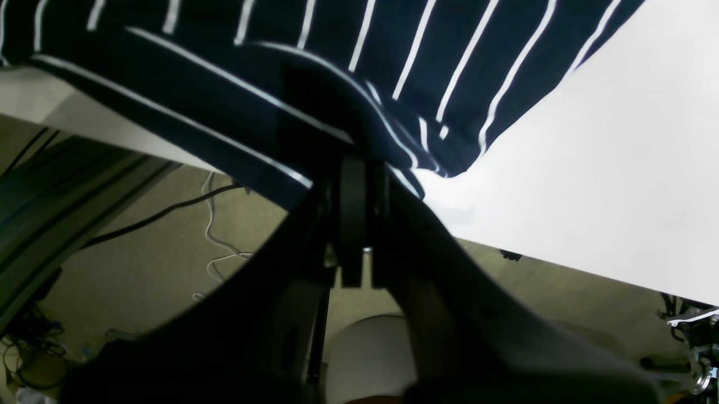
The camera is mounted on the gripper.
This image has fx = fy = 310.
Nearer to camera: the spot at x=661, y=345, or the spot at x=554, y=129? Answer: The spot at x=554, y=129
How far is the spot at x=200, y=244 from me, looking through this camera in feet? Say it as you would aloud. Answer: Four feet
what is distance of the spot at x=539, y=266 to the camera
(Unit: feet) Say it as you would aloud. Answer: Four feet
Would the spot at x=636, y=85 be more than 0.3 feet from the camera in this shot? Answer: Yes
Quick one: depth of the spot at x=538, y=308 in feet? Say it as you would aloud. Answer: Five feet
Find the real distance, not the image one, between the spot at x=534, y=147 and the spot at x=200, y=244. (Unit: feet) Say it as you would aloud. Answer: Four feet
